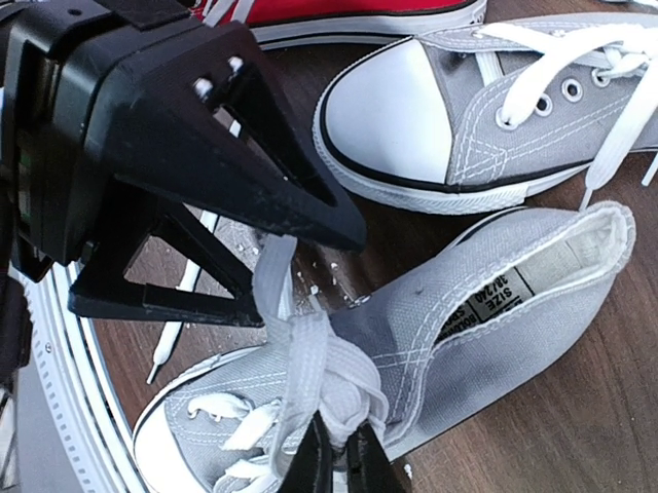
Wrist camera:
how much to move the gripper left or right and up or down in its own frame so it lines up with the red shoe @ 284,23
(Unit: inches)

It's 1.2 inches to the left and 5.3 inches up.

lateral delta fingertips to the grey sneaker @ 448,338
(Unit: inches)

Roughly 1.4 inches to the right.

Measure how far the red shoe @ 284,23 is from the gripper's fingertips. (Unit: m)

Something like 0.197 meters.

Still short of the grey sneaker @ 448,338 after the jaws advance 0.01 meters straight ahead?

Yes.

